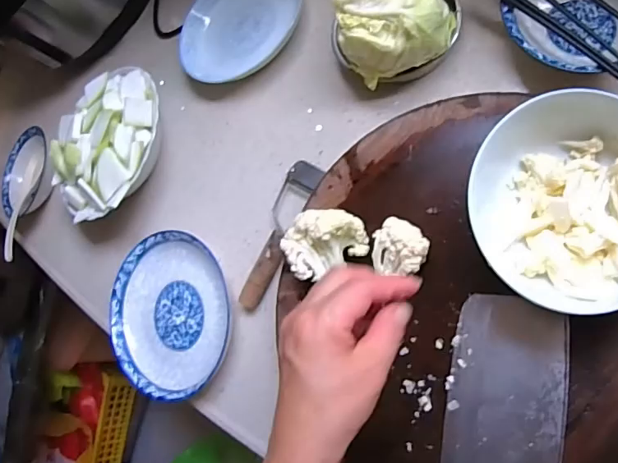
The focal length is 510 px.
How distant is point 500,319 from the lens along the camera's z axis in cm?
35.6

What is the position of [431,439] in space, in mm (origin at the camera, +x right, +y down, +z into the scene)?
(92, 166, 368)

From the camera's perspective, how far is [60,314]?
1.165 metres

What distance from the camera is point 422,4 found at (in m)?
0.394

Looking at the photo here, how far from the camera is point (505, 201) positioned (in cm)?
35.2

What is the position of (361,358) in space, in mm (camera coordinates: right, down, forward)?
(28, 70, 271)

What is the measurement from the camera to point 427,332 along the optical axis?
0.384m

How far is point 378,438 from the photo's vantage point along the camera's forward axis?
387 millimetres

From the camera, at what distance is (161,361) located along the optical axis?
553 millimetres

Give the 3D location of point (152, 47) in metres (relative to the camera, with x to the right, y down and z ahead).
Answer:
(-0.235, -0.263, 0.678)

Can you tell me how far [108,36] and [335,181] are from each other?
1.631 ft

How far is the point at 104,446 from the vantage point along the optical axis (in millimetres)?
1444

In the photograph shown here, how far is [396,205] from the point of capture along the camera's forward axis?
0.409 metres

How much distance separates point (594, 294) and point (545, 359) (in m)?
0.064

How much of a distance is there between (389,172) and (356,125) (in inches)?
3.93
